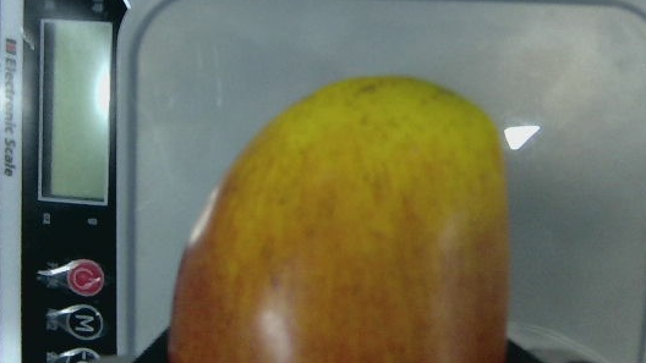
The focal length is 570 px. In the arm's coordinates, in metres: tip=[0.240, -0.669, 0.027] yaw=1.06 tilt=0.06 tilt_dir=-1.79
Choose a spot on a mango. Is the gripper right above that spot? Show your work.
Mango: at (349, 249)
Spot straight below the gripper: (314, 249)
Offset right in the image ~ 0.006 m
Offset up in the image ~ 0.030 m
Image right, in the arm's axes = (cos(yaw), sin(yaw)) = (cos(1.06), sin(1.06)) = (0.489, 0.872)
Image up, in the arm's axes = (-sin(yaw), cos(yaw)) = (-0.872, 0.489)
Move = offset right * image right + offset up * image up = 0.006 * (0.489, 0.872) + 0.030 * (-0.872, 0.489) = (-0.023, 0.020) m
Goal = tip + move = (0.240, -0.669) + (-0.023, 0.020) = (0.217, -0.649) m
Length of the move = sqrt((-0.023)**2 + 0.020**2) = 0.030 m
Lined up (within 0.02 m)? 0.030 >= 0.02, so no
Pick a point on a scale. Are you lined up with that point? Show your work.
Scale: at (563, 54)
Spot straight below the gripper: (314, 249)
Offset right in the image ~ 0.076 m
Offset up in the image ~ 0.070 m
Image right, in the arm's axes = (cos(yaw), sin(yaw)) = (cos(1.06), sin(1.06)) = (0.489, 0.872)
Image up, in the arm's axes = (-sin(yaw), cos(yaw)) = (-0.872, 0.489)
Move = offset right * image right + offset up * image up = 0.076 * (0.489, 0.872) + 0.070 * (-0.872, 0.489) = (-0.024, 0.101) m
Goal = tip + move = (0.240, -0.669) + (-0.024, 0.101) = (0.216, -0.568) m
Length of the move = sqrt((-0.024)**2 + 0.101**2) = 0.104 m
Lined up (within 0.02 m)? 0.104 >= 0.02, so no
